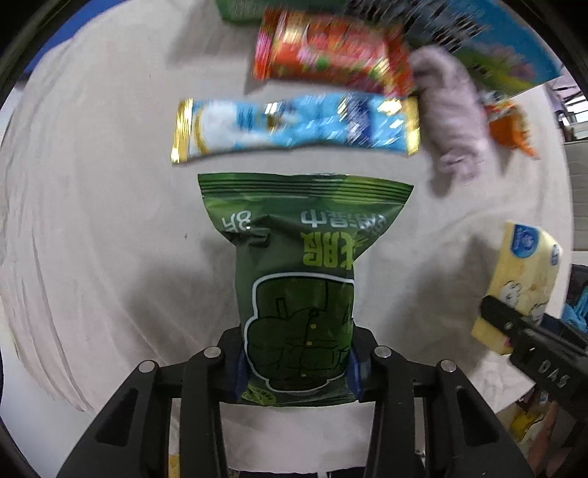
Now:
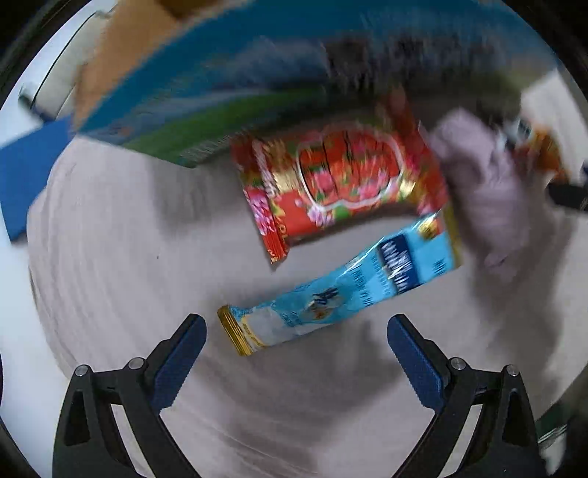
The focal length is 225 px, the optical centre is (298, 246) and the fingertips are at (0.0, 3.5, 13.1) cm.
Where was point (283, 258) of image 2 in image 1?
[261, 82]
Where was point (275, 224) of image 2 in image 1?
[268, 53]
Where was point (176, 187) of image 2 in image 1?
[201, 30]
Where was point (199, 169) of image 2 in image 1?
[229, 26]
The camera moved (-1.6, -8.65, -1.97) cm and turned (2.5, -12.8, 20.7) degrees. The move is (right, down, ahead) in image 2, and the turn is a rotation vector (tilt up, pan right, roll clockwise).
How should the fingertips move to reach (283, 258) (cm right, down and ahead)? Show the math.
In image 1: (261, 82)
Lens distortion: too large to triangulate
Estimated depth ~ 14.1 cm
Right of the camera = (x - centre x) * depth / focal length = (283 - 298) * 14.1 / 225 = -0.9 cm
Down from the camera = (y - centre y) * depth / focal length = (258 - 246) * 14.1 / 225 = 0.8 cm
Offset = (right, down, depth) - fingertips = (-0.9, 0.8, 14.1) - (0.0, 3.5, 13.1) = (-0.9, -2.7, 1.0) cm
Would the fingertips close on that exact spot? no
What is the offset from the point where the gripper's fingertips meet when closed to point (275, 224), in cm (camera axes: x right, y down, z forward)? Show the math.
In image 1: (268, 53)
Lens distortion: too large to triangulate
Estimated depth ~ 13.7 cm
Right of the camera = (x - centre x) * depth / focal length = (275 - 298) * 13.7 / 225 = -1.4 cm
Down from the camera = (y - centre y) * depth / focal length = (224 - 246) * 13.7 / 225 = -1.3 cm
Offset = (right, down, depth) - fingertips = (-1.4, -1.3, 13.7) - (0.0, 3.5, 13.1) = (-1.4, -4.8, 0.6) cm
Would the fingertips close on that exact spot? no
